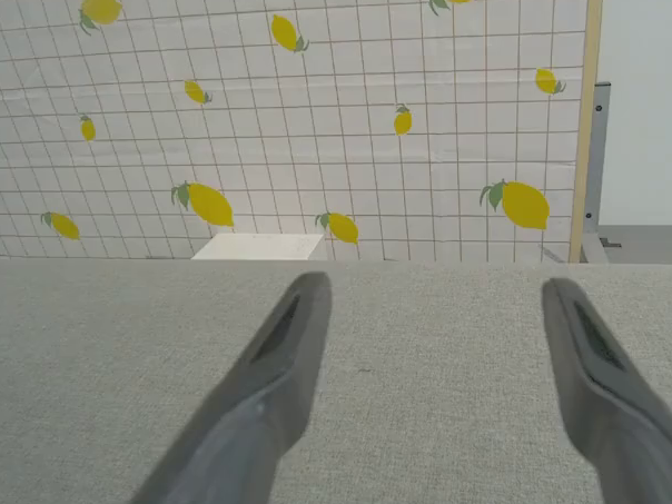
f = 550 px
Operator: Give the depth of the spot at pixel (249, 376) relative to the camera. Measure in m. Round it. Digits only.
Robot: 0.09
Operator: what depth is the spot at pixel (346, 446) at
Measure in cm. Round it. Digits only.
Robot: 29
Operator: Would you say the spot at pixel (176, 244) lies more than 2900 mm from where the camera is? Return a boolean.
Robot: False
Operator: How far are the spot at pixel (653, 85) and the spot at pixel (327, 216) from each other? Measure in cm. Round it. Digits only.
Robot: 65
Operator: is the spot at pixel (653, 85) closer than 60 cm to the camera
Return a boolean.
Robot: False
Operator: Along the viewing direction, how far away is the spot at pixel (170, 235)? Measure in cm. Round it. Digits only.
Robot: 117
